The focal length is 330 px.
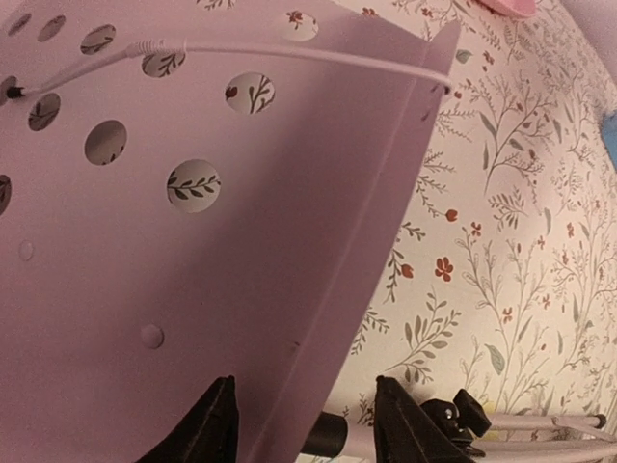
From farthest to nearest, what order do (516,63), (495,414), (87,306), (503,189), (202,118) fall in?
(516,63) > (503,189) > (495,414) > (202,118) > (87,306)

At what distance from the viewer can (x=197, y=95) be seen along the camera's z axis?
0.176m

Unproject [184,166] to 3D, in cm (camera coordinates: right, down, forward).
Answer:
(-6.6, -3.3, 16.8)

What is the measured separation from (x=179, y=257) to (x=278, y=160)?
0.240ft

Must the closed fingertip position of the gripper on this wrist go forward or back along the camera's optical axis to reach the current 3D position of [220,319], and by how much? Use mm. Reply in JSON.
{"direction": "forward", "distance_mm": 52}

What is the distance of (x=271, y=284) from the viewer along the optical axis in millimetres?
156

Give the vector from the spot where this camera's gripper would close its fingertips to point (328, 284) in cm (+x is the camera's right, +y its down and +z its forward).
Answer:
(1.1, -2.4, 6.5)

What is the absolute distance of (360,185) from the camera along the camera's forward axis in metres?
0.175

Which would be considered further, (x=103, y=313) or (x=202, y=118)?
(x=202, y=118)

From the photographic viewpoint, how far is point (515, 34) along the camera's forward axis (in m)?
0.312

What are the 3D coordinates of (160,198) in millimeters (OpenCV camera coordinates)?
(-75, -15, 159)

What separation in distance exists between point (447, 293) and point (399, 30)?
0.701 feet

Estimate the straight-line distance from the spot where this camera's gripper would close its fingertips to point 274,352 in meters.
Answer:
0.054

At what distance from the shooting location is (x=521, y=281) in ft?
0.763

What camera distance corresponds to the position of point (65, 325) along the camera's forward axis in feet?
0.417

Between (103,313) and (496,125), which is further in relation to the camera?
(496,125)

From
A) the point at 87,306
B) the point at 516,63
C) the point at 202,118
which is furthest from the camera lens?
the point at 516,63

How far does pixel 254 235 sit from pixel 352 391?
0.352 ft

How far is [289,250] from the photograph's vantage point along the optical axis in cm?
16.3

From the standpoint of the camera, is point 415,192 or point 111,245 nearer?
point 111,245

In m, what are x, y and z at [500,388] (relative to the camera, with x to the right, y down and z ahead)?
(0.156, 0.129, 0.210)

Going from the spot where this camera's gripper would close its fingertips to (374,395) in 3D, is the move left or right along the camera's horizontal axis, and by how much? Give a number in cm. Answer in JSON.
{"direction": "right", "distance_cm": 4.2}

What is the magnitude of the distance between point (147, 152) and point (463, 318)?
227 mm

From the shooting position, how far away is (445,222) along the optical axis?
0.709 feet

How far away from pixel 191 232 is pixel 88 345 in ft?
0.257

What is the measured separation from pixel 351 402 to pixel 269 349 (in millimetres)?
71

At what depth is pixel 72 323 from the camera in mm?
128
